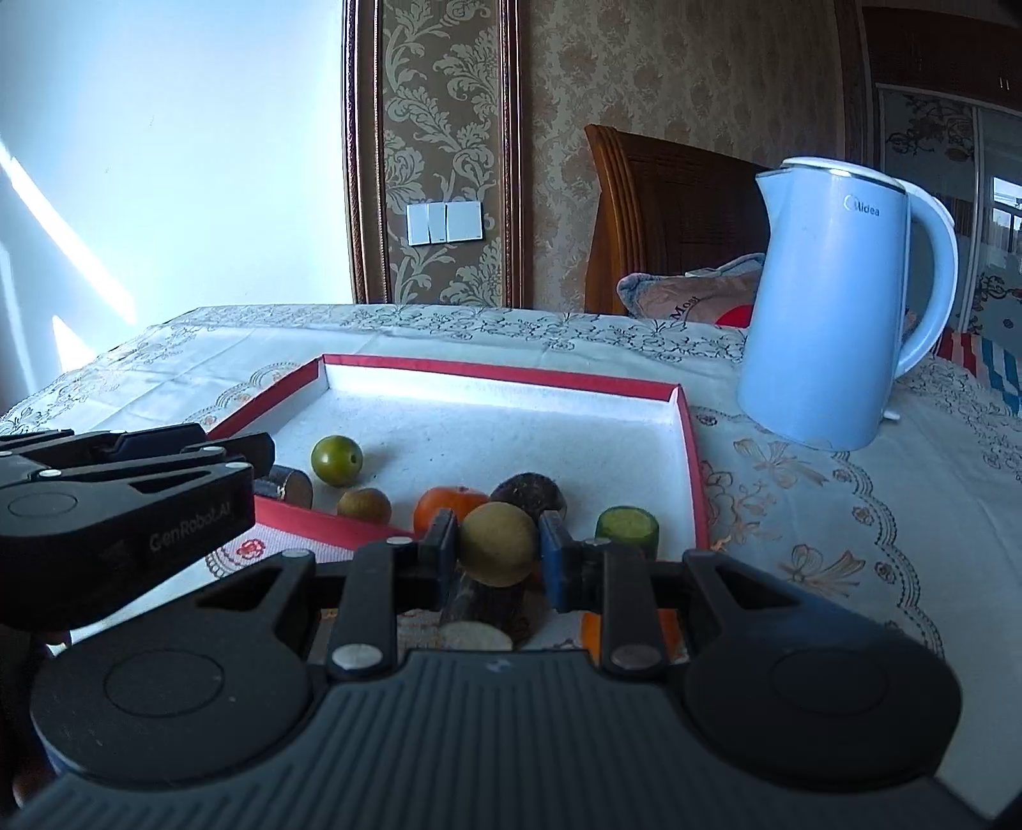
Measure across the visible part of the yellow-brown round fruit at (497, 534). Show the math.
Actual size: about 2.5 cm
Edge pixels: (497, 502), (497, 587)
Size in the image = 587 - 502 = 85 px
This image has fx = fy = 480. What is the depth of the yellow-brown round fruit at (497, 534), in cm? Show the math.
Depth = focal length * actual size / size in the image = 480 * 2.5 / 85 = 14.1 cm
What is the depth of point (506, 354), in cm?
49.9
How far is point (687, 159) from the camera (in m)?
1.250
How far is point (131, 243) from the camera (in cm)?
73.4
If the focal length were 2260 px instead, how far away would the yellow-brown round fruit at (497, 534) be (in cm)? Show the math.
Depth = focal length * actual size / size in the image = 2260 * 2.5 / 85 = 66.5 cm
